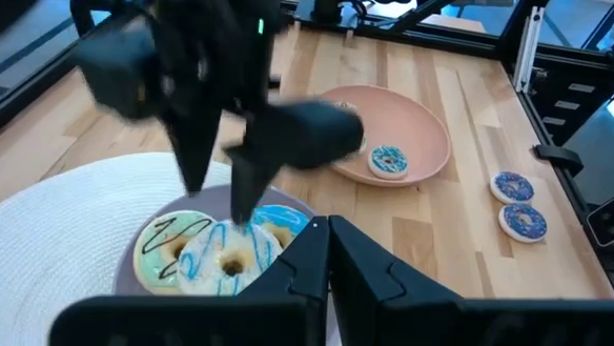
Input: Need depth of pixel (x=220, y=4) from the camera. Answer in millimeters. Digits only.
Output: 176
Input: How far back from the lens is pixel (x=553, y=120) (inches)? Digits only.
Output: 29.5
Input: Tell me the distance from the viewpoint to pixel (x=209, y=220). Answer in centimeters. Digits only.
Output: 31.4
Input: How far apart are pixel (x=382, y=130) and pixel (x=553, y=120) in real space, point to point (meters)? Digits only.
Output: 0.512
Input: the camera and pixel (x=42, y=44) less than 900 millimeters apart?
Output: No
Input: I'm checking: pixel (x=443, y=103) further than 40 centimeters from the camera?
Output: Yes
